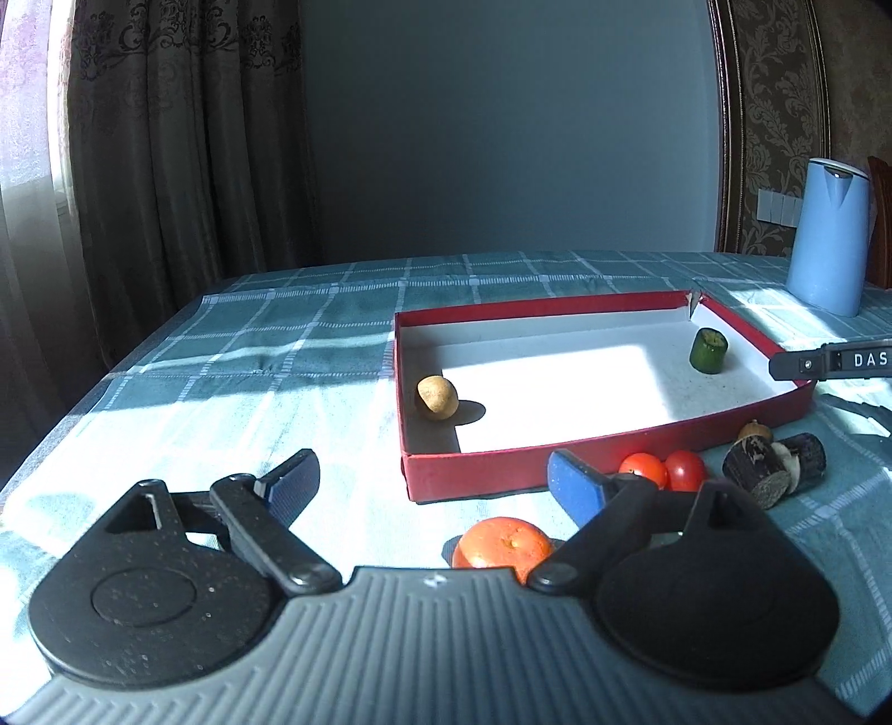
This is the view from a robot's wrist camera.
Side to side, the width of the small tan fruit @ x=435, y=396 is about 1.1 inches.
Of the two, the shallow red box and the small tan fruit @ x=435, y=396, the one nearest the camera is the small tan fruit.
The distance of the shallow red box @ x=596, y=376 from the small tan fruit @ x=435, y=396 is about 5.4 inches.
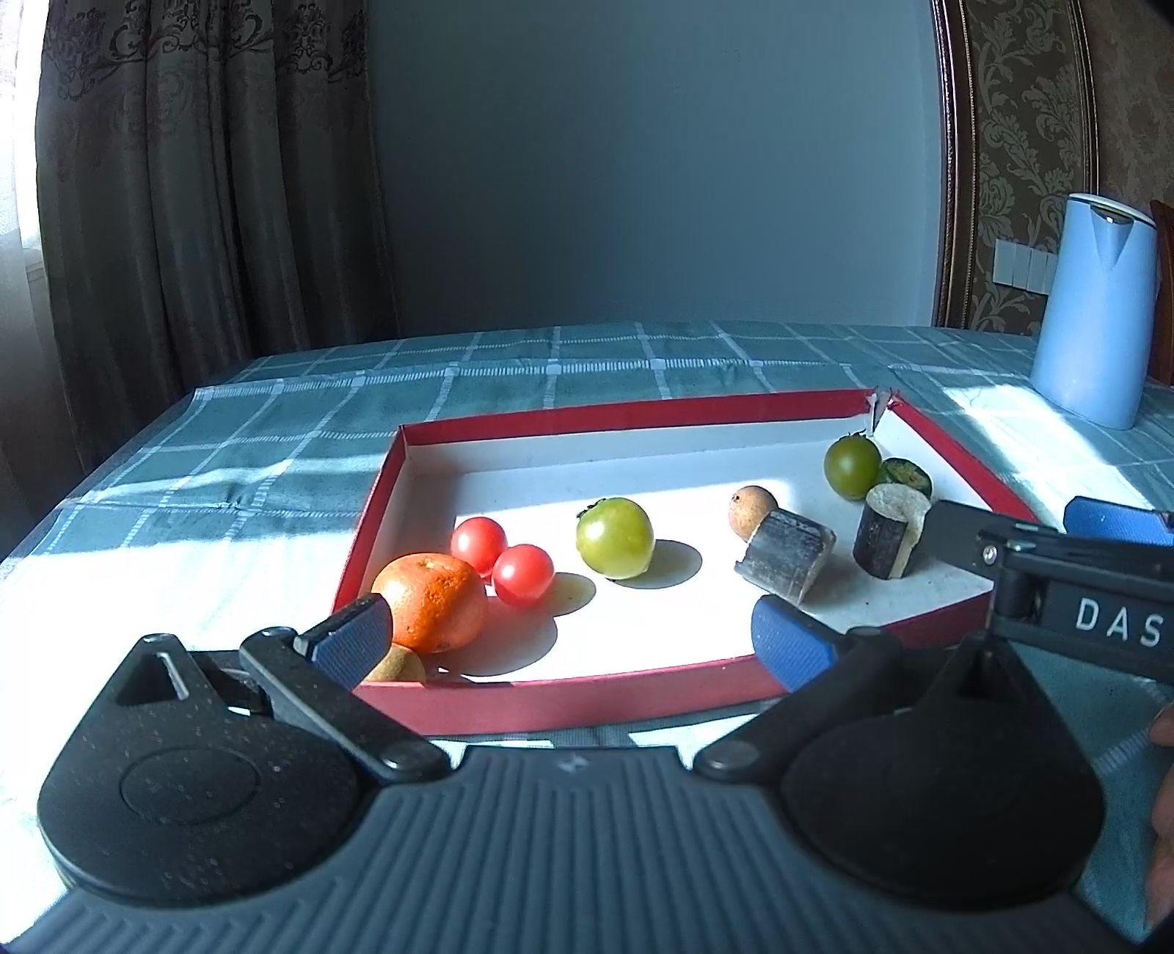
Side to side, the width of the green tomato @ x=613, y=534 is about 1.3 inches.
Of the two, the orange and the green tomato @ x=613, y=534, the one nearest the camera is the orange.
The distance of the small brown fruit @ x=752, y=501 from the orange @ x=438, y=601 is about 5.8 inches.
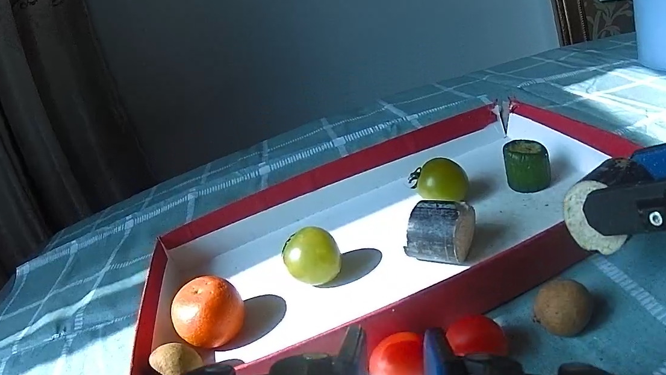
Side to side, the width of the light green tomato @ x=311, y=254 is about 1.3 inches.
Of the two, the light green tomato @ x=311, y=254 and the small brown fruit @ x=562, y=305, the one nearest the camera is the small brown fruit.
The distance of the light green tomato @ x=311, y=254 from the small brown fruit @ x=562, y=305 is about 5.6 inches.
